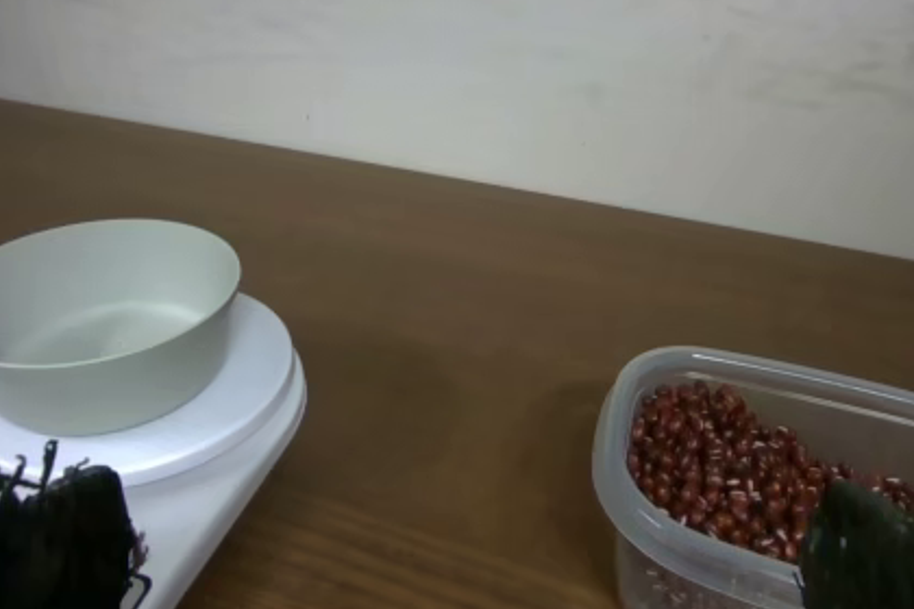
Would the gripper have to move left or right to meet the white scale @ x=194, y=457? left
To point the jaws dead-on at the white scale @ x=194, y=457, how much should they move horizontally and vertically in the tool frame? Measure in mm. 116 left, 125 down
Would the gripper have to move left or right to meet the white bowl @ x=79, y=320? left
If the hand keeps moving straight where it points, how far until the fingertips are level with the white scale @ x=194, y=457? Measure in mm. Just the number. 154
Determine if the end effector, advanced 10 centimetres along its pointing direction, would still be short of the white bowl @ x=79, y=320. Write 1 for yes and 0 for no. 1
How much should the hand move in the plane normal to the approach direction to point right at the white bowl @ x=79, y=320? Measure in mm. 199 left, 105 down
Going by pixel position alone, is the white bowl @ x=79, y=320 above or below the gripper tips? above
